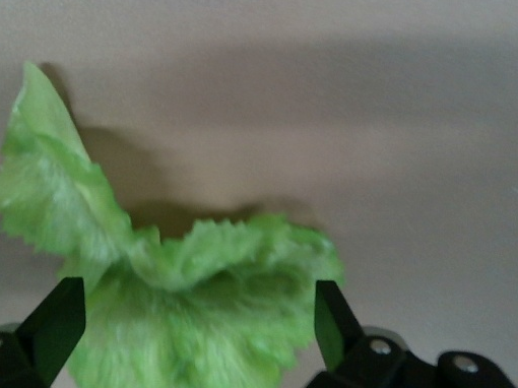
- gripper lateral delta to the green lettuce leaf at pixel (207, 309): Right by 0.2 cm
